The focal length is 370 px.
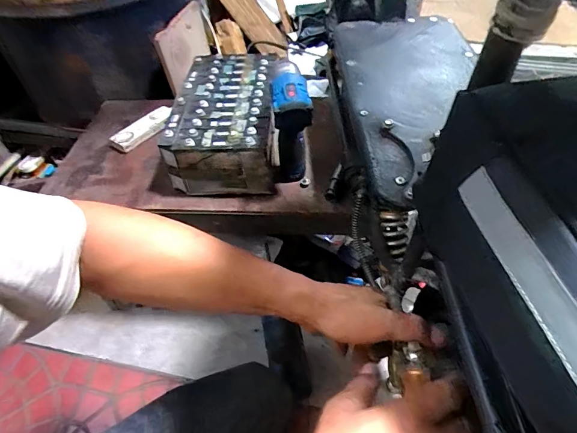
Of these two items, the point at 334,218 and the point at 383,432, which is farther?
the point at 334,218

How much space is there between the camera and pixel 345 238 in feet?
3.16

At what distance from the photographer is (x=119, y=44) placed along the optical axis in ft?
2.80

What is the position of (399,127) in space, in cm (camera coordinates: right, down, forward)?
(14.6, -11.6, 48.4)

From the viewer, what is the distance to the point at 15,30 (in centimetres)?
89.7

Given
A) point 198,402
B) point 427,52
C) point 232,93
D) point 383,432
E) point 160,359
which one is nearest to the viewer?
point 383,432

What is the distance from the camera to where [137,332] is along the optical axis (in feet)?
2.86

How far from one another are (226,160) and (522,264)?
0.46 metres

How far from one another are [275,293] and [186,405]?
30.6 centimetres

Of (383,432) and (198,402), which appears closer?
(383,432)

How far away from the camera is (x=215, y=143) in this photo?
575mm

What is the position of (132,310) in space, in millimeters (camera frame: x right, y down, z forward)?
(-392, 235, 928)

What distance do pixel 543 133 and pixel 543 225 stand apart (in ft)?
0.21

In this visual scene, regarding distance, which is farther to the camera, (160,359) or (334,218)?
(160,359)

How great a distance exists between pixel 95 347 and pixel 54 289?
646 mm

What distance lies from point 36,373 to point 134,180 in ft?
1.75

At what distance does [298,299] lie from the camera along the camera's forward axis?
0.35m

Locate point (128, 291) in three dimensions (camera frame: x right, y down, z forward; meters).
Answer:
(-0.157, 0.073, 0.361)

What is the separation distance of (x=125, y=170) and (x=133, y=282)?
42.4 cm

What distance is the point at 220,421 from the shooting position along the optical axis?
1.720 ft

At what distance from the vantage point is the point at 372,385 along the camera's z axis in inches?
12.76

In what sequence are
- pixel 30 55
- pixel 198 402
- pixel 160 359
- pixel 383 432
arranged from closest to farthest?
pixel 383 432 < pixel 198 402 < pixel 160 359 < pixel 30 55

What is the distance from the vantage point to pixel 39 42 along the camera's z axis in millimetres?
896
